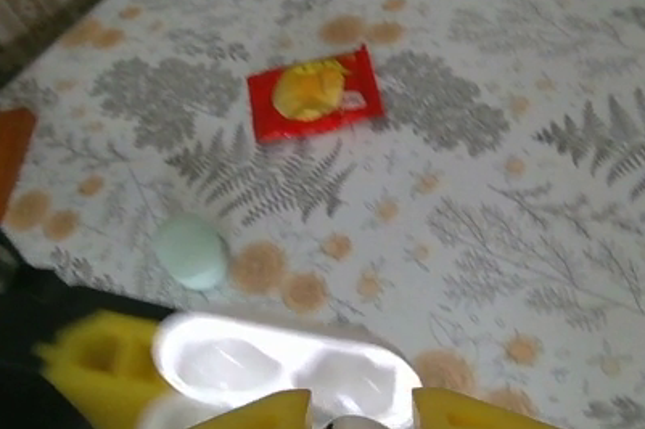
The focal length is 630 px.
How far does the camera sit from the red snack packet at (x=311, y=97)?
0.498 m
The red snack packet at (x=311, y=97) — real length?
0.104 m
